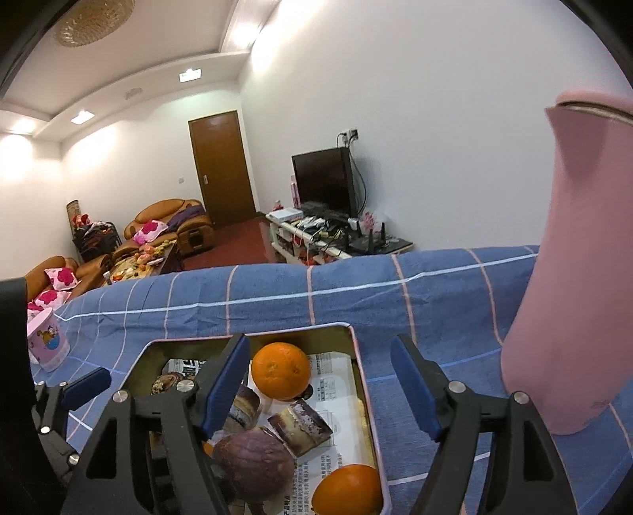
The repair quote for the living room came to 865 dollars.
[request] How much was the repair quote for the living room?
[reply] 865 dollars
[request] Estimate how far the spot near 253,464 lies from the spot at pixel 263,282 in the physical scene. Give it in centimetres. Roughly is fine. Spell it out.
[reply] eighteen centimetres
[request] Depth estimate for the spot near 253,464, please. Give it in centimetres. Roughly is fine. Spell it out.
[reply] nine centimetres
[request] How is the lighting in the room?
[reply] The room is brightly lit, with glowing ceiling lights and bright patches on the walls.
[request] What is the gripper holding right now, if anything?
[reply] Nothing
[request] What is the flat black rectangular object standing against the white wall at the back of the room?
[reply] A television
